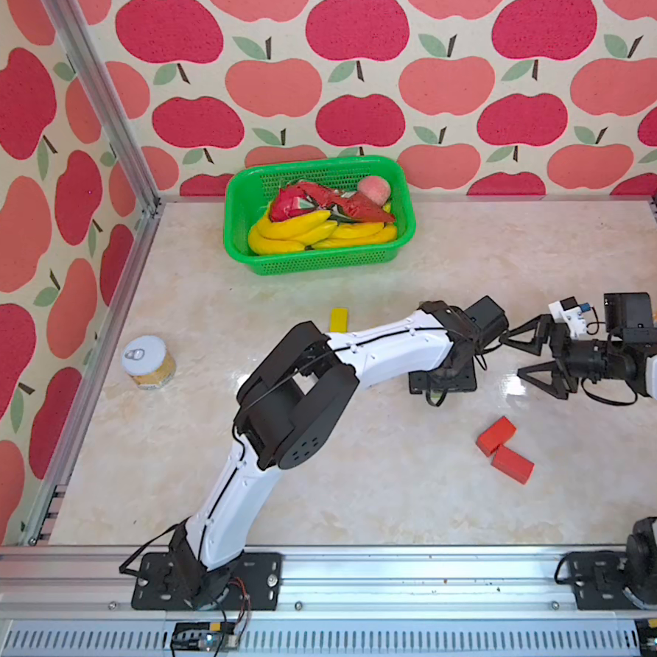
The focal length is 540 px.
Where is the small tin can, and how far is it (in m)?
(146, 359), 0.918 m
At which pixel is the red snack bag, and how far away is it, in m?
(306, 198), 1.101 m
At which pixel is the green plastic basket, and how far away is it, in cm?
(252, 185), 115.3 cm
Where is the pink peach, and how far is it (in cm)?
(377, 187), 115.6 cm
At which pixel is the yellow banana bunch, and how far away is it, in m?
(303, 232), 1.064 m
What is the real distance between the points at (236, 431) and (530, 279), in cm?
71.0
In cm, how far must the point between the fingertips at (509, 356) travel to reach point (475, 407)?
11.2
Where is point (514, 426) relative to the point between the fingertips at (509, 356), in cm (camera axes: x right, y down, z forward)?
0.9, 11.5, 0.2
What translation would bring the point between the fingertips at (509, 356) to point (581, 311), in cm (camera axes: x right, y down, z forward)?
11.4, -7.5, -1.2
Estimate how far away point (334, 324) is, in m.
1.018
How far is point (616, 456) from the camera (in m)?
0.871
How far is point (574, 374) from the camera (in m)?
0.808
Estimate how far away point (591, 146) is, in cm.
117.2
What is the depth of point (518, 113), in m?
1.117
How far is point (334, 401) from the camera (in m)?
0.520
